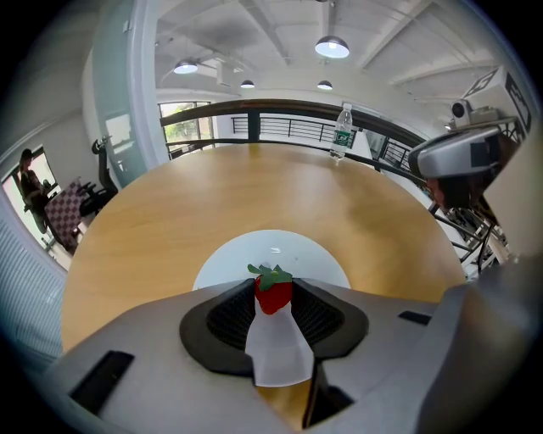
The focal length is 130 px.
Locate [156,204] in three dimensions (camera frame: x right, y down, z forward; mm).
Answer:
(-239, -24, 212)

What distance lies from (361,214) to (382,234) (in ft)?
0.176

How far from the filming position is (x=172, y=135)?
3.196 m

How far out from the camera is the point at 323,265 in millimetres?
133

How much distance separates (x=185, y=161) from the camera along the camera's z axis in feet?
1.314

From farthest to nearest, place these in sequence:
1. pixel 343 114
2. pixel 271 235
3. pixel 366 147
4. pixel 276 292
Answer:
1. pixel 366 147
2. pixel 343 114
3. pixel 271 235
4. pixel 276 292

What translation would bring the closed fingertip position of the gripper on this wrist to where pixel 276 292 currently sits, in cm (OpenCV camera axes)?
(-0.4, 1.3, -0.8)

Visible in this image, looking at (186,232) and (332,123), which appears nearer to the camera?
(186,232)

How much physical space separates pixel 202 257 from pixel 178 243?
0.047m

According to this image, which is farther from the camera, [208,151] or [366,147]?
[366,147]

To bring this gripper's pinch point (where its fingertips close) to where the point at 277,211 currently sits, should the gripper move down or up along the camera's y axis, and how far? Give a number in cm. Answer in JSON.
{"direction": "up", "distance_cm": 6.1}

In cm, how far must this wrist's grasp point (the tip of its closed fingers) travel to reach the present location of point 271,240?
5.4

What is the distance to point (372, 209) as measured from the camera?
23.1 centimetres

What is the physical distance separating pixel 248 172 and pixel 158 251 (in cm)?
26.5

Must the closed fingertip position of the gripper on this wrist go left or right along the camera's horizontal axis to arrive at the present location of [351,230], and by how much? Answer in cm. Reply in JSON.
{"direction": "right", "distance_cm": 11.8}

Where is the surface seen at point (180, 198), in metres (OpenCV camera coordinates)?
(-0.187, -0.036, 0.228)

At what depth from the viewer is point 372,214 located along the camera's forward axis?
0.221m

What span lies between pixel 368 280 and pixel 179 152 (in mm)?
5438

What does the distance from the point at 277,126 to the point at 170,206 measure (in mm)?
6439

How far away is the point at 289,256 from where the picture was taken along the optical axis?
0.142 metres

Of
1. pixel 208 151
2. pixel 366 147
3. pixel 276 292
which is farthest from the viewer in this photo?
pixel 366 147

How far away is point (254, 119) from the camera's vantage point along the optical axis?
0.612m

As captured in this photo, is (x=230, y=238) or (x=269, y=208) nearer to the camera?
(x=230, y=238)

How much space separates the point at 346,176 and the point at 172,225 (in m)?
0.446

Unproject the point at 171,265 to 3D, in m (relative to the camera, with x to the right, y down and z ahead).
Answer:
(-0.123, 0.061, 0.128)

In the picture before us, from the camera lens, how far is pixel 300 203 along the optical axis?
0.762 ft

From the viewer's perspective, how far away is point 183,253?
0.142 metres
